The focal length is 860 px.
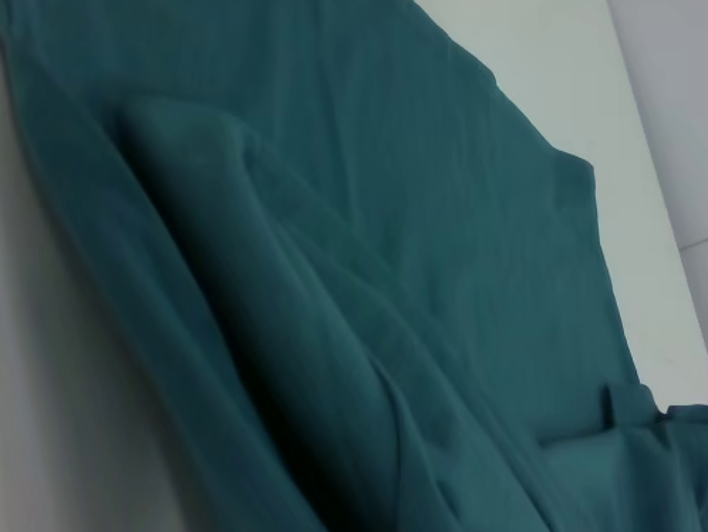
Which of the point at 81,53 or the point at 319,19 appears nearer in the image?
the point at 81,53

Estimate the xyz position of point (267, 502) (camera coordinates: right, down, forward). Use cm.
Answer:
(-2.3, 6.3, 22.9)

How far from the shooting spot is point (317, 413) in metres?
0.250

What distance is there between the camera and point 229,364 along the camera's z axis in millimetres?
242

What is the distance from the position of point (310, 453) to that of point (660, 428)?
382 millimetres

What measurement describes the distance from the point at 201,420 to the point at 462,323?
20.7cm

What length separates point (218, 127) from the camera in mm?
289

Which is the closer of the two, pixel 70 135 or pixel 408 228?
pixel 70 135

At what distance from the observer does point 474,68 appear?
0.564m

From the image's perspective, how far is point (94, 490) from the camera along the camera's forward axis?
208mm

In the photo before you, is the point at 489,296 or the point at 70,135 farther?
the point at 489,296

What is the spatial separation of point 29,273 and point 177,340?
1.70 inches

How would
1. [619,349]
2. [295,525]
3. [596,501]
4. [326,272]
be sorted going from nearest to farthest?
[295,525]
[326,272]
[596,501]
[619,349]

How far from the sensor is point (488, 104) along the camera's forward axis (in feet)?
1.871

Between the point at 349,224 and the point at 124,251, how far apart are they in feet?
0.429

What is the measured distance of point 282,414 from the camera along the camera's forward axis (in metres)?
0.251

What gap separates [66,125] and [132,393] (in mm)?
78

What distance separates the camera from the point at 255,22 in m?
0.354

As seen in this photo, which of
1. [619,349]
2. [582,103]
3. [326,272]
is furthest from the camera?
[582,103]

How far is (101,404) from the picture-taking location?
0.219 m

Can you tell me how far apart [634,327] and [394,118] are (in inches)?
13.35

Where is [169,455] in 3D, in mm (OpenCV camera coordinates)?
(-50, 52, 233)

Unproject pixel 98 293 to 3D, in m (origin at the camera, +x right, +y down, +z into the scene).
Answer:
(-0.069, 0.008, 0.233)
